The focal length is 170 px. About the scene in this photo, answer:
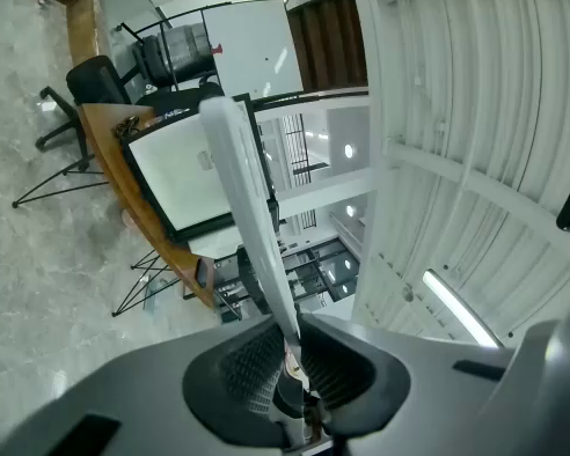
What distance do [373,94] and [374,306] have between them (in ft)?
12.580

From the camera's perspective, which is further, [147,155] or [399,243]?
[399,243]

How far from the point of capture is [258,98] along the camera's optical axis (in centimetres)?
164.6

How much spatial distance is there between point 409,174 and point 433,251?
37.37 inches

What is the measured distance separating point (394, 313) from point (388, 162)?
263.2cm

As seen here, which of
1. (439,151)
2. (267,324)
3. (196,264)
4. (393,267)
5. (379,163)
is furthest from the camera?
(393,267)

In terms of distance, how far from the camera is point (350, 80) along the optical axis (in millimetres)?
1716

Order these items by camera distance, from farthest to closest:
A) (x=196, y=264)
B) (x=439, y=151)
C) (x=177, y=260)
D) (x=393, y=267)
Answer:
(x=393, y=267), (x=439, y=151), (x=196, y=264), (x=177, y=260)

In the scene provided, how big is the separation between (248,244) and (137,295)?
5.168ft

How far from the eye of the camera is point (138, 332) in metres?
0.917

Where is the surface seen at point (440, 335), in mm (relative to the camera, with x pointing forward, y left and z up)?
(1655, -2121, -1457)

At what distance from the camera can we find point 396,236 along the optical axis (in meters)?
2.249

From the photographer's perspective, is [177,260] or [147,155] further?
[177,260]

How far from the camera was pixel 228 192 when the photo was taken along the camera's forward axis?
62 millimetres

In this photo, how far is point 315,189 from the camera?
5.938ft

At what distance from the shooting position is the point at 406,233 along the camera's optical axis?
2.053 m

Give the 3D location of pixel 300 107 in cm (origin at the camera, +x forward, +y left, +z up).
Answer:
(160.1, -15.4, 125.1)

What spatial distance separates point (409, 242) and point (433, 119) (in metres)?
1.511

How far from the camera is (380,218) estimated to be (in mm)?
2270

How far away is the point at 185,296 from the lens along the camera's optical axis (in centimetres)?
170.6

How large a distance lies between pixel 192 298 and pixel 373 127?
2.784 metres

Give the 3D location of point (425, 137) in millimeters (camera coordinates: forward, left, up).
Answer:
(1317, -1363, 902)

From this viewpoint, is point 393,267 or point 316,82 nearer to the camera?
point 316,82
